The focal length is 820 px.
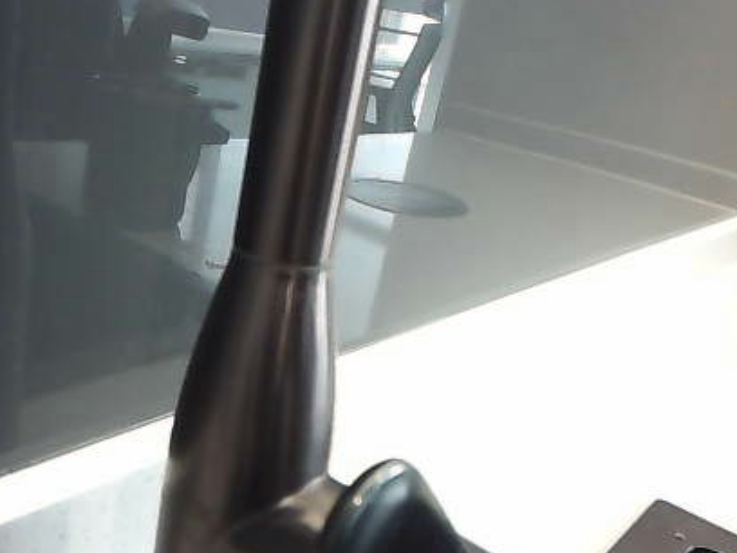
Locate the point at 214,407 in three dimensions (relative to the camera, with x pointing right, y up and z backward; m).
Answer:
(-0.036, -0.031, -0.189)

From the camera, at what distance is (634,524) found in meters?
0.384

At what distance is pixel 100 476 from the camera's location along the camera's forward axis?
24.4 cm

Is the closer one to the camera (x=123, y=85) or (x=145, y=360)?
(x=123, y=85)

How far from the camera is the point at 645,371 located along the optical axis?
1.932 feet

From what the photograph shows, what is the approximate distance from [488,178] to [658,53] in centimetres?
21.5

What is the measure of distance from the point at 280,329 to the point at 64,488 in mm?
100

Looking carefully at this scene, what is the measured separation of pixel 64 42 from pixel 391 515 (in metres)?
0.162

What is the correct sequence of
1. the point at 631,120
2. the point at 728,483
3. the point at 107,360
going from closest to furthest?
the point at 107,360, the point at 728,483, the point at 631,120

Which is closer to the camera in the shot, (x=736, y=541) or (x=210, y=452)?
(x=210, y=452)

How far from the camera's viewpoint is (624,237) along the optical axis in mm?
664

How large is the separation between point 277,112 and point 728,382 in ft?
1.690

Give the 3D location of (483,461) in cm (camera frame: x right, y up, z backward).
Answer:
(5.8, -9.4, -42.3)

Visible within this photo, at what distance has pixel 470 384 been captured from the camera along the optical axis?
1.604 ft

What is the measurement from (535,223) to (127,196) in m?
0.333

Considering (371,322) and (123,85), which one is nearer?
(123,85)

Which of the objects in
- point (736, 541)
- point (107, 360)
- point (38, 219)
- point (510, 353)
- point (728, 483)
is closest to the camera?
point (38, 219)

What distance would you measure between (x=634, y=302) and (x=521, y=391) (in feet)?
0.655

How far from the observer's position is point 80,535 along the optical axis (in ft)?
0.794

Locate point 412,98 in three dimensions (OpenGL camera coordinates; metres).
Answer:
(0.020, 0.081, -0.377)

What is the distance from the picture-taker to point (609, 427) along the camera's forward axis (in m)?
0.491

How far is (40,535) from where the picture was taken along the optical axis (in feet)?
0.756

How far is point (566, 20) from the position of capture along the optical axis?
0.467 metres
